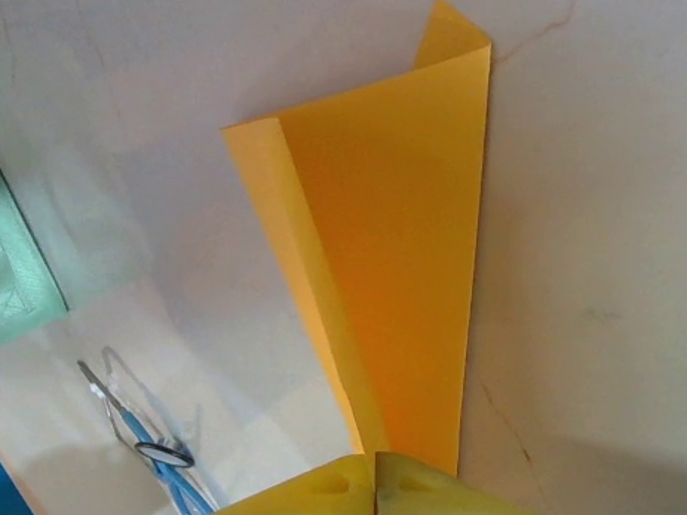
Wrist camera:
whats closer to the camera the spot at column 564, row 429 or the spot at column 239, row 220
the spot at column 564, row 429

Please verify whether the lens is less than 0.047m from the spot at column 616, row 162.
no

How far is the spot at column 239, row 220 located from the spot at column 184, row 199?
0.038m

